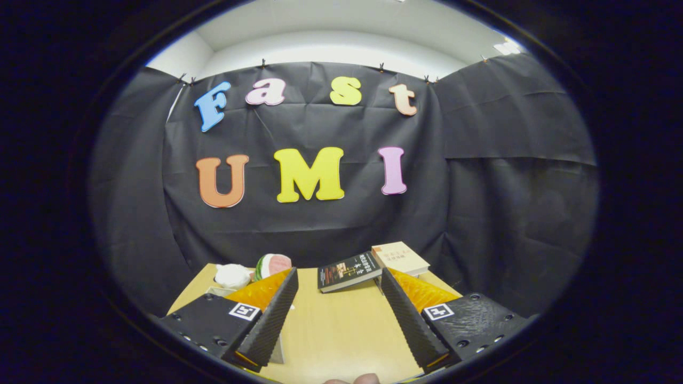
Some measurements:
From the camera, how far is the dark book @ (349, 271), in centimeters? 62.5 cm
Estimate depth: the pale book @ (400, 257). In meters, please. 0.649 m
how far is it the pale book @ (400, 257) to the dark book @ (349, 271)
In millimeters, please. 222 mm
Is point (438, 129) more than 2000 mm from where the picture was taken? no
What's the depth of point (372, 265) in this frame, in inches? 24.3 in
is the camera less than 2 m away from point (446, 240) yes
